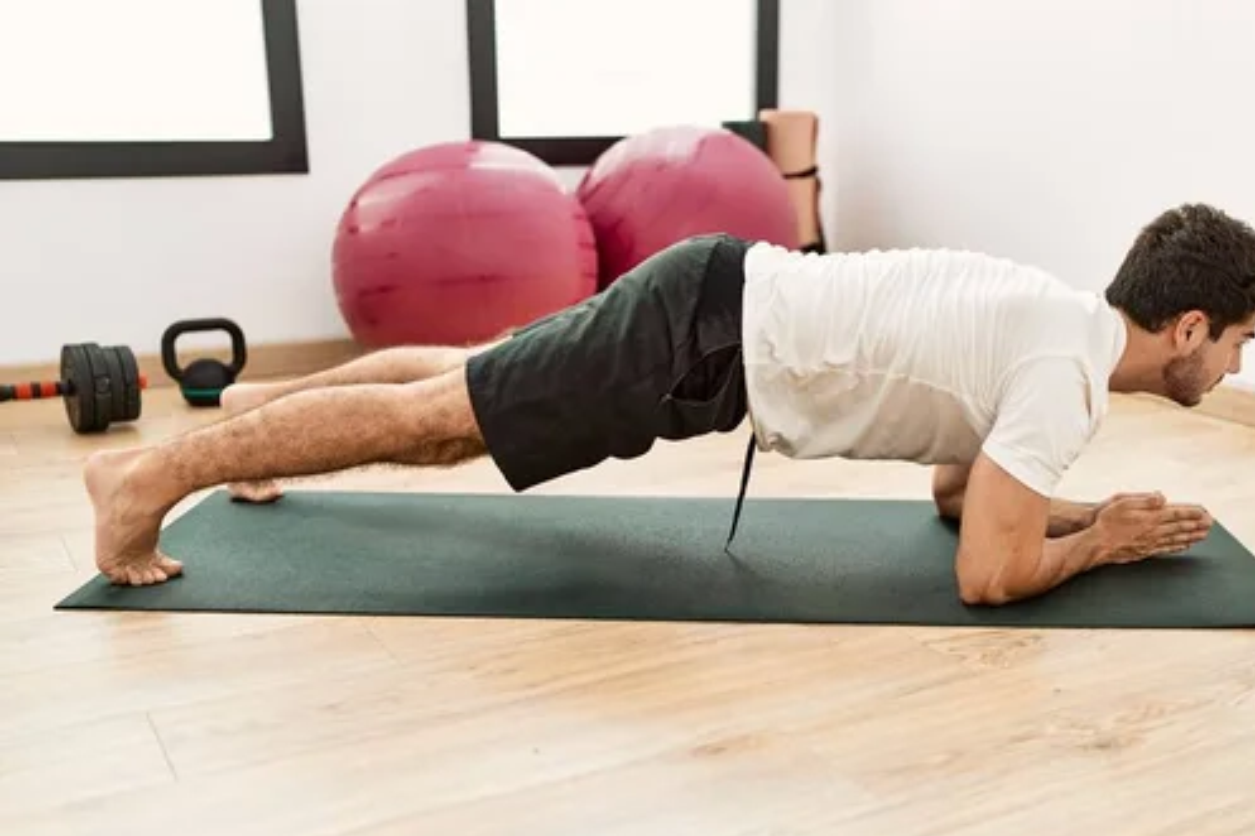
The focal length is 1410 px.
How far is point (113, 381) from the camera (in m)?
3.35
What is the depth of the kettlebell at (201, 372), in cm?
371.1
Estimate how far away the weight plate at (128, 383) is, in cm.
338.6
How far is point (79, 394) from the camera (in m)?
3.34
